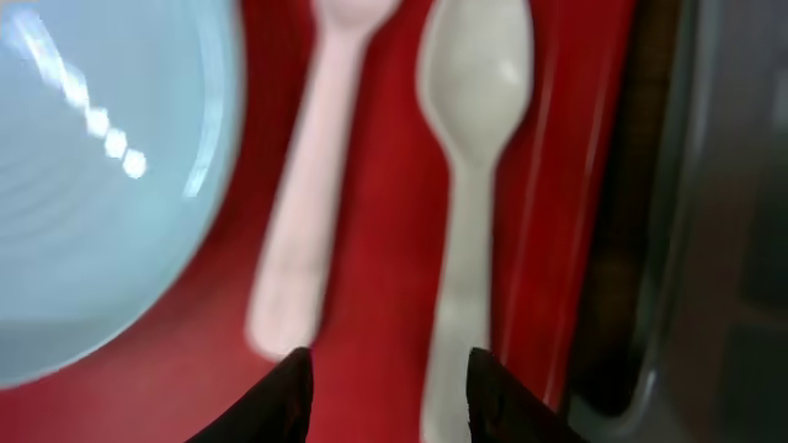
For the fingertips to be even with the white plastic spoon seen at <474, 111>, the arm must advance 2 inches.
Centering the tool tip on the white plastic fork seen at <302, 211> calls for a sideways translation of 1 inch left.
Aligning the claw with the white plastic spoon seen at <474, 111> in the end effector's frame takes 1 inch right and 2 inches up.
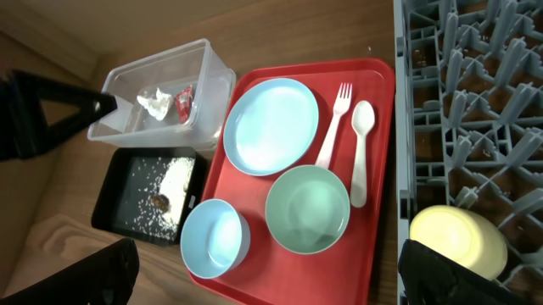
For the fingertips to be even with the yellow cup seen at <459, 241>, the arm must advance 4 inches.
Centering the tool tip on the yellow cup seen at <459, 241> calls for a sideways translation of 6 inches right.
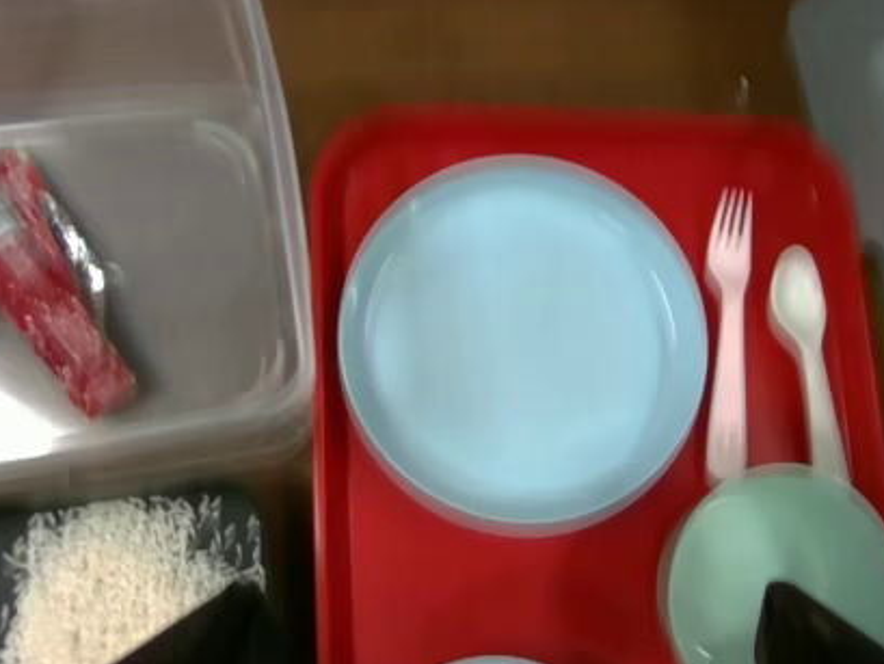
For the fingertips to be even with the red sachet seen at <33, 280>, the arm must advance 9 inches.
Centering the tool tip on the red sachet seen at <33, 280> calls for a sideways translation of 9 inches left.
